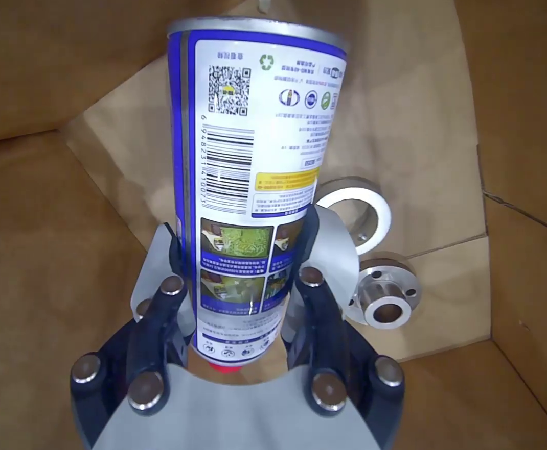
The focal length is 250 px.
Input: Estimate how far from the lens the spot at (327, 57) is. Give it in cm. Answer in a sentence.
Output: The camera sees the spot at (327, 57) at a depth of 6.8 centimeters.
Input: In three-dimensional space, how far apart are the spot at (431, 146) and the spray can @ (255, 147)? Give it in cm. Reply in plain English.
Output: Straight-line distance, the spot at (431, 146) to the spray can @ (255, 147): 12.3 centimeters.
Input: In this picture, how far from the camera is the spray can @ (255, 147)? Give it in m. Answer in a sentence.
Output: Relative to the camera, the spray can @ (255, 147) sits at a depth of 0.073 meters.
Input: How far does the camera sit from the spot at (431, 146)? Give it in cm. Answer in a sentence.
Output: In camera coordinates, the spot at (431, 146) has a depth of 14.5 centimeters.
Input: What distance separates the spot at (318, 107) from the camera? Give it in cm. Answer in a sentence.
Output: The spot at (318, 107) sits 7.6 centimeters from the camera.
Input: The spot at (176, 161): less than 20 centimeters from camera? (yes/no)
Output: yes
